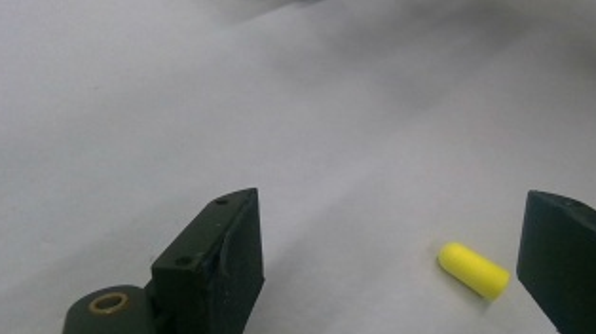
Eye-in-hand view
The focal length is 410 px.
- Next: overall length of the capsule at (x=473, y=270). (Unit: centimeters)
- 2.6 centimeters
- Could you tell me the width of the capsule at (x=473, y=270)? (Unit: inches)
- 0.5 inches
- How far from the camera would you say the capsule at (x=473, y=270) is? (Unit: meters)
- 0.146 meters
